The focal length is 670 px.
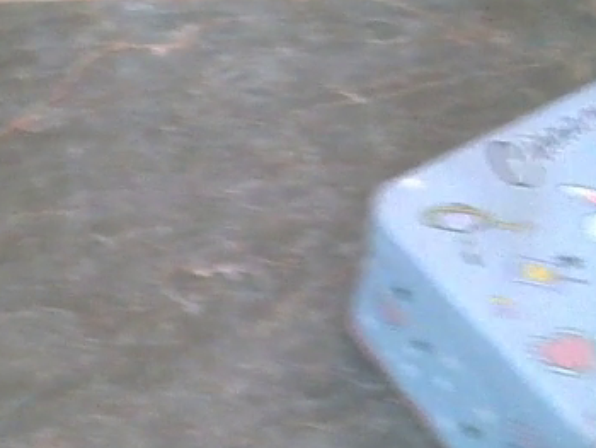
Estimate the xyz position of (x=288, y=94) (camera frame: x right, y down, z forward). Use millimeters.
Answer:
(-6, -71, 382)

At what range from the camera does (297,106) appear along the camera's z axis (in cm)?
37.7

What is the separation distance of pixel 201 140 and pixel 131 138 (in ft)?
0.12

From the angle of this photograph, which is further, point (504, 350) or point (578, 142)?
point (578, 142)

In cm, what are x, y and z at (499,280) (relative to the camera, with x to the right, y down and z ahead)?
(6.3, 1.8, 21.7)

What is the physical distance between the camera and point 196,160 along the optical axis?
1.125 feet

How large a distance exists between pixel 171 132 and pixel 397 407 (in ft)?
0.60

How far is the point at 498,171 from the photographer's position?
24.8 cm

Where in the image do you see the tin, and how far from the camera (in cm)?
(584,285), 21.9 cm

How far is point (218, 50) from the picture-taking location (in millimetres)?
402

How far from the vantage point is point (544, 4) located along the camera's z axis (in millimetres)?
459

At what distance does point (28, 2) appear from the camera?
0.42 m

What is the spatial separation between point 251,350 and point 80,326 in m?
0.07

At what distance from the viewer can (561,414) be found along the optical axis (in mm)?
191

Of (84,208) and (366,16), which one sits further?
(366,16)

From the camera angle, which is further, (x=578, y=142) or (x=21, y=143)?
(x=21, y=143)

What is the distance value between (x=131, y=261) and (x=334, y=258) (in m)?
0.09

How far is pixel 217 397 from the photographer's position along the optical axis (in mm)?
261
